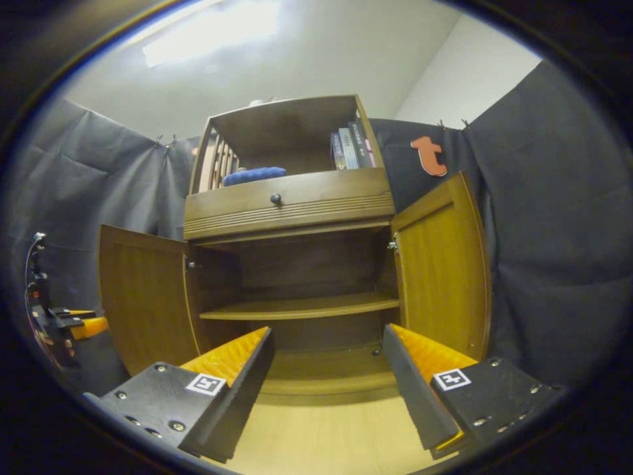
- From the viewpoint of this shot, is the wooden shoe cabinet seen at (288, 208) under 40 inches away?
- Yes
- Which is nearer to the camera, would you say: pixel (318, 289) or the blue cloth seen at (252, 175)?
- The blue cloth seen at (252, 175)
- Can you tell if pixel (414, 154) is more than 70 inches away from the camera?
- No
- Pixel (223, 120) or pixel (281, 163), which one's closer?
- Pixel (223, 120)
- i need the depth for pixel (478, 338)
Give it in inches.
- Approx. 6.5 inches
- dist pixel (414, 154) to the blue cloth seen at (252, 175)? Give it in inches.
- Approx. 32.6 inches
- Pixel (223, 120) from the wooden shoe cabinet seen at (288, 208), distance? Give it in inches.
- Approx. 22.9 inches
